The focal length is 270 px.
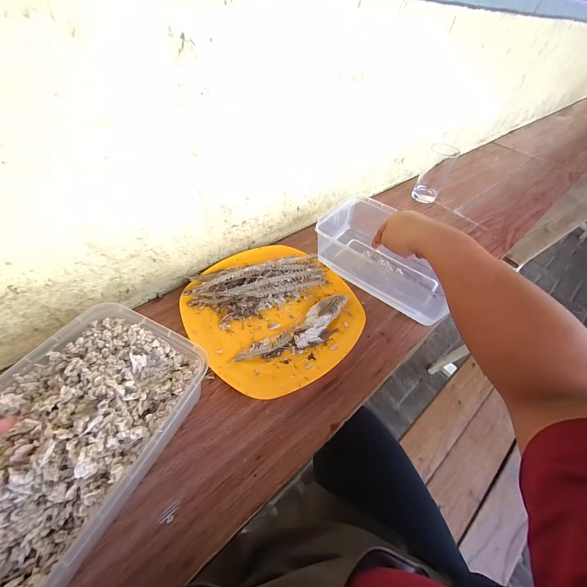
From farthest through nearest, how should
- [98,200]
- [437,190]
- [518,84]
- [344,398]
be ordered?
[518,84] → [437,190] → [344,398] → [98,200]

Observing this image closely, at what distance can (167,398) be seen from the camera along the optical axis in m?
0.265

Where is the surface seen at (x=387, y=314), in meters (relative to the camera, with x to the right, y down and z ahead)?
(0.154, 0.035, 0.443)

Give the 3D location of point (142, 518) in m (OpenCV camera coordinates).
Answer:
(-0.142, 0.212, 0.255)

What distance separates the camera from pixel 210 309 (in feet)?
1.317

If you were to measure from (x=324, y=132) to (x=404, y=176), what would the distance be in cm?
38.6

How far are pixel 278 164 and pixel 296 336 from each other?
262mm

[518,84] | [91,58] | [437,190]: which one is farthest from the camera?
[518,84]

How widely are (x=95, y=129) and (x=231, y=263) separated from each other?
0.246 metres

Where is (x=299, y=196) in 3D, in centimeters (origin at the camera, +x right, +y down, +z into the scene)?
(1.2, -17.9, 49.8)

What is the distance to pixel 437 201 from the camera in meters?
0.688

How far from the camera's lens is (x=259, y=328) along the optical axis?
0.398 metres

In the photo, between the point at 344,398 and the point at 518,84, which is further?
the point at 518,84

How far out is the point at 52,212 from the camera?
0.859ft

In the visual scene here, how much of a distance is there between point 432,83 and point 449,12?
0.122 metres

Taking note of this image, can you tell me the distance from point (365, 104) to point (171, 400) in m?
0.530

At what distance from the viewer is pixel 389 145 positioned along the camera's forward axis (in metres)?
0.597

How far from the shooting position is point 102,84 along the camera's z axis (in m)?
0.231

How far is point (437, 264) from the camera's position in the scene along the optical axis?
344 mm

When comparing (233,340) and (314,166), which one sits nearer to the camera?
(233,340)

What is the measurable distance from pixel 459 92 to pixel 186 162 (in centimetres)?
71.9

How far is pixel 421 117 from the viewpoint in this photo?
2.042ft
